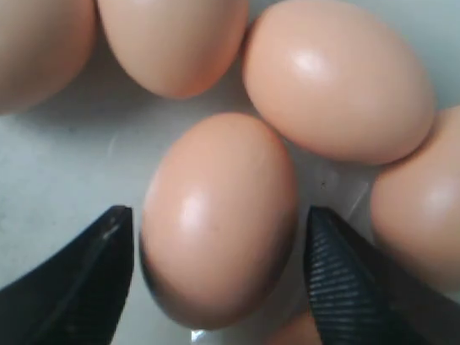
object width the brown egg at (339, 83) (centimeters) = 5.4
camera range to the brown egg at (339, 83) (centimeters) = 10.6
